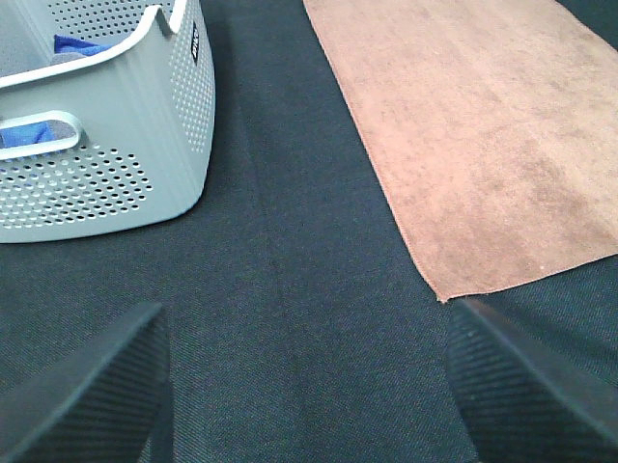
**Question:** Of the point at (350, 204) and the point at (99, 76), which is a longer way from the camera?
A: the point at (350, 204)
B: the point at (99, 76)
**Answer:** A

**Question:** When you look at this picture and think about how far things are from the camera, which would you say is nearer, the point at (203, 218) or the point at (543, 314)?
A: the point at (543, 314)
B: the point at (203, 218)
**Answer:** A

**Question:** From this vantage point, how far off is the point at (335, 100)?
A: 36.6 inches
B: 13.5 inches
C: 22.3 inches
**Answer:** C

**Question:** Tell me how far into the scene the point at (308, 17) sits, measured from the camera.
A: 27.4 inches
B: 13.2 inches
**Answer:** A

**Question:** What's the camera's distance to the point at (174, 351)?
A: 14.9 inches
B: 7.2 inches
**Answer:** A

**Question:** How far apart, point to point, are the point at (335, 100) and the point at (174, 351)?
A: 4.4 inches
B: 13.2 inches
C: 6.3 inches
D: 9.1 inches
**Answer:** B

